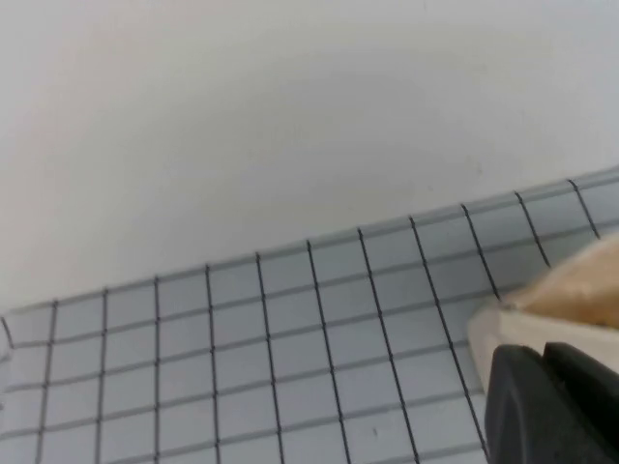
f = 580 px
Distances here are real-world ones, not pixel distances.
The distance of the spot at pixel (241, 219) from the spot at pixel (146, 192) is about 9 cm.
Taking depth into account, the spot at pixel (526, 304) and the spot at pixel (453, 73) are 17 cm apart.
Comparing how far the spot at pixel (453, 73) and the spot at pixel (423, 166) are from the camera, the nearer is the spot at pixel (453, 73).
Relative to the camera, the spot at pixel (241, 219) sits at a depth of 52 cm.
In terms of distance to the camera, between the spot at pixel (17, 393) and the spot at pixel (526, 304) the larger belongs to the spot at pixel (17, 393).
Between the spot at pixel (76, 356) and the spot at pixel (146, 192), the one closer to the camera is the spot at pixel (146, 192).
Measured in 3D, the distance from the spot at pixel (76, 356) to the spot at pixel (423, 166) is 36 cm.
